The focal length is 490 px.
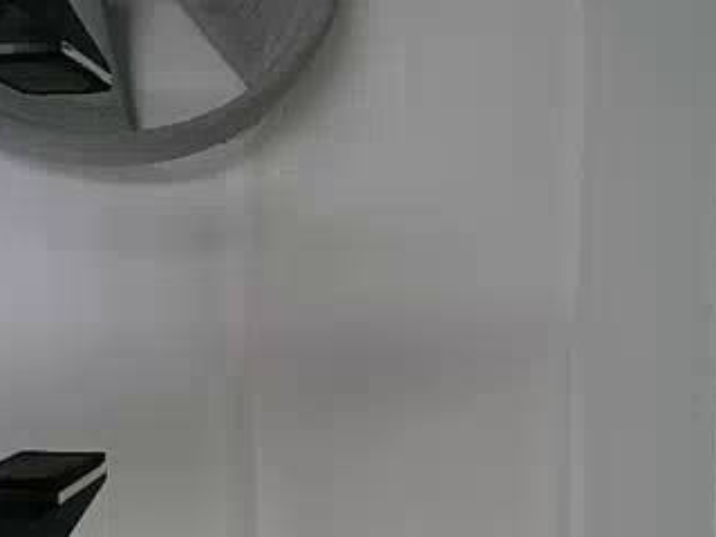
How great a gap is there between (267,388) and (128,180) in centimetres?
15.7

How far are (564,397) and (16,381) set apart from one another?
408 millimetres

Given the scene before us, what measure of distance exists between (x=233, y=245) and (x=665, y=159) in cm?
40.7

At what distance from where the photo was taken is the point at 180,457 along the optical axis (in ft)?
0.98

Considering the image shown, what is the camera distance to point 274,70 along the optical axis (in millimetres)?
278

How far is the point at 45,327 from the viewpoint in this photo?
268mm

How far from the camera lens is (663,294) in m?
0.47

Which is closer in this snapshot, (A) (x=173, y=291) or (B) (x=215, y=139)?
(B) (x=215, y=139)

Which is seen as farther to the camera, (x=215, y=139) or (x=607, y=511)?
(x=607, y=511)

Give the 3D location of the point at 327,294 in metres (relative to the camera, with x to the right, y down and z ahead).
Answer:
(-0.021, 0.018, 0.335)

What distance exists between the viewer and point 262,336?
0.32m

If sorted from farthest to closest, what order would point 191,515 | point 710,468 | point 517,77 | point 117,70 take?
point 710,468, point 517,77, point 191,515, point 117,70

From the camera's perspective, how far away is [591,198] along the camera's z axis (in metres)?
0.42

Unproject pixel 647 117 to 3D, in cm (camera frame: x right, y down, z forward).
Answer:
(26.5, -13.9, 44.8)

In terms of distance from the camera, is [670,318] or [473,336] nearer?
[473,336]

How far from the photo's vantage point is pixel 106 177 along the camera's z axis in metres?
0.28

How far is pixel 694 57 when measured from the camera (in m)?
0.47

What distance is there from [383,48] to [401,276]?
0.539ft

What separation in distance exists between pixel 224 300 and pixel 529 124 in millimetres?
278

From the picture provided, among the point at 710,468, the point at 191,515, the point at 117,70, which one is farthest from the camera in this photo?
the point at 710,468

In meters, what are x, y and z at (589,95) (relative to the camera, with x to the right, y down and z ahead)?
(0.199, -0.149, 0.420)

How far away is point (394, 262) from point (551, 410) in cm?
20.0

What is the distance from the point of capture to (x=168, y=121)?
28.8 cm
